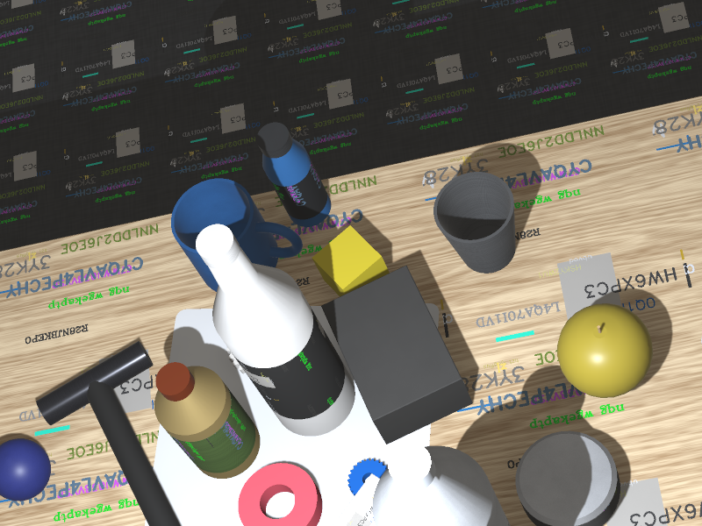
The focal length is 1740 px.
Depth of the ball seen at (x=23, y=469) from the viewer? Roughly 1.55 meters
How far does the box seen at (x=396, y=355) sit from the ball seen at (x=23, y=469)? Roughly 0.35 meters
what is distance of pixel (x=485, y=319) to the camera Roughly 1.57 meters
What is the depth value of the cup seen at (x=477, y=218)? Roughly 1.60 meters
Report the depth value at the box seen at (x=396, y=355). Roughly 1.51 meters
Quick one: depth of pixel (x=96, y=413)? Roughly 1.60 meters
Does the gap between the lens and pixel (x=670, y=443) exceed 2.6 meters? No
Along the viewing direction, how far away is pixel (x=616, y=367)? Roughly 1.45 meters
